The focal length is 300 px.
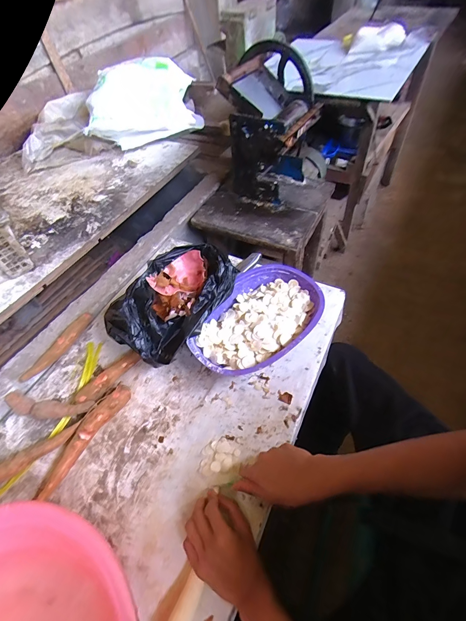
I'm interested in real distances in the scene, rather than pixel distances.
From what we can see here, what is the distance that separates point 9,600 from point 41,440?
230 millimetres

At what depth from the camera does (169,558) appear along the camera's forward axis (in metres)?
0.447

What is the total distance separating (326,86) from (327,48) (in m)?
0.306

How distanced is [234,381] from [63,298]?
1.353 metres

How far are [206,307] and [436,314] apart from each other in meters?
1.169

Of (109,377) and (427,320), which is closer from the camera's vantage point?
(109,377)

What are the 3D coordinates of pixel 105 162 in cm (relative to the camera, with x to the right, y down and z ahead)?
(-51.7, -60.0, 120.0)

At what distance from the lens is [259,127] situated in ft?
2.488

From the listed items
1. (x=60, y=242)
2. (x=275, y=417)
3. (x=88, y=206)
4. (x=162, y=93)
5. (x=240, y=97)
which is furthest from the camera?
(x=162, y=93)

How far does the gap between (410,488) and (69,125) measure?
1648 millimetres

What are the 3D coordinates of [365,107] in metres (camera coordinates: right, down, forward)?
(0.445, -0.680, 0.991)

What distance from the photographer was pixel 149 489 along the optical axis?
1.663 ft

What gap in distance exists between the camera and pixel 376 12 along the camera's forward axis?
1.236 m

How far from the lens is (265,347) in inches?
23.30

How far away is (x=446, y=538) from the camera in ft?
1.243

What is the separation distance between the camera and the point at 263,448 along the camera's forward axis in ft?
1.739

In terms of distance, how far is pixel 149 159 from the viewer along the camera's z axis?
1.184 meters

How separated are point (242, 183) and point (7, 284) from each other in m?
0.735

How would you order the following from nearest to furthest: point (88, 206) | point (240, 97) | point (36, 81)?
point (240, 97)
point (88, 206)
point (36, 81)

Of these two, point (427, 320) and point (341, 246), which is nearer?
point (427, 320)

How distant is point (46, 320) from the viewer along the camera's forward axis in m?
1.536

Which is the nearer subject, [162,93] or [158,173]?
[158,173]

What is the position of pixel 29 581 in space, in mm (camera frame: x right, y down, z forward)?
(-295, 395, 430)
